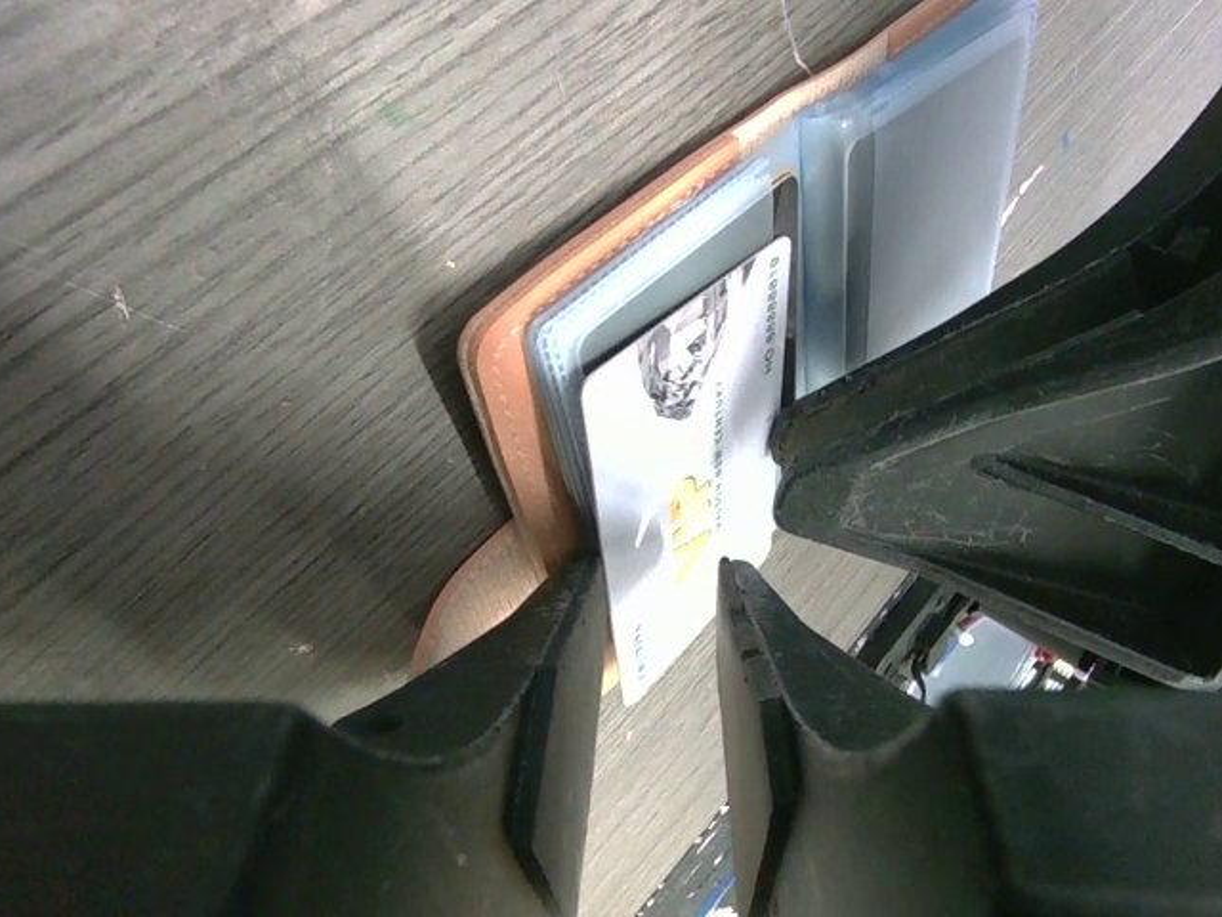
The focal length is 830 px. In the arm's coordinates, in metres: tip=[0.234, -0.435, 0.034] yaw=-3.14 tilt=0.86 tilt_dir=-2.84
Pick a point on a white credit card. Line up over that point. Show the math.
White credit card: pixel (684, 392)
Spot straight below the gripper: (634, 549)
Gap right in the image ≈ 0.011 m
Gap up in the image ≈ 0.030 m
Image right, in the arm's axes = (cos(yaw), sin(yaw)) = (cos(-3.14), sin(-3.14)) = (-1.000, -0.002)
Image up, in the arm's axes = (-sin(yaw), cos(yaw)) = (0.002, -1.000)
Move = gap right * image right + gap up * image up = 0.011 * (-1.000, -0.002) + 0.030 * (0.002, -1.000) = (-0.011, -0.030) m
New position = tip + move = (0.234, -0.435) + (-0.011, -0.030) = (0.223, -0.465) m
Length of the move = sqrt((-0.011)^2 + (-0.030)^2) = 0.032 m
Lined up before moving (within 0.02 m)? 0.032 >= 0.02, so no
